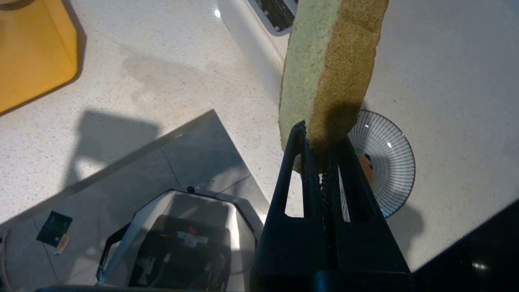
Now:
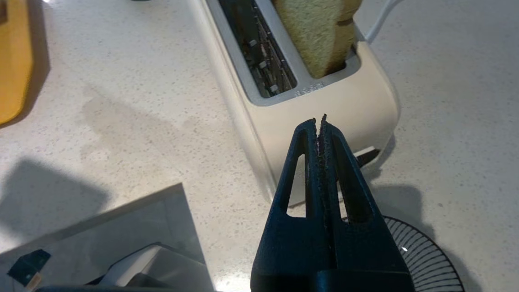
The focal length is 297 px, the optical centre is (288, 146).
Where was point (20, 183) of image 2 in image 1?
[92, 125]
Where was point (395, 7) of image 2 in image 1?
out of view
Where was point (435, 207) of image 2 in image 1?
[390, 103]
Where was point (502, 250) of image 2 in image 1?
[435, 125]
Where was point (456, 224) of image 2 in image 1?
[405, 113]
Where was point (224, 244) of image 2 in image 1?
[253, 144]
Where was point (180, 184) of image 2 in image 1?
[212, 110]
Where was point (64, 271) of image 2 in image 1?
[88, 230]
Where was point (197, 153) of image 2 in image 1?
[221, 86]
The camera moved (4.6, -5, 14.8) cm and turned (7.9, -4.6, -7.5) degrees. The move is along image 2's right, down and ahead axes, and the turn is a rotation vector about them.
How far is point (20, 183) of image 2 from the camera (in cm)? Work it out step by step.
In image 1: (92, 125)
Lens distortion: small
Without the rotation = (92, 125) rotated by (-7.9, 4.6, 7.5) degrees = (127, 143)
Disparity in x = 127 - 20 = 107 px
Pixels from centre = 127 - 288 = -161 px
Depth = (focal length * move right - pixels from centre * move ahead) / disparity = (297 * 4.6 - (-161) * 14.8) / 107 = (1366.2 - (-2382.8)) / 107 = 3749 / 107 = 35.0 cm
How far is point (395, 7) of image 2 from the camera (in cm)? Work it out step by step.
In image 1: out of view, so can't triangulate
Depth by eye: about 45.4 cm
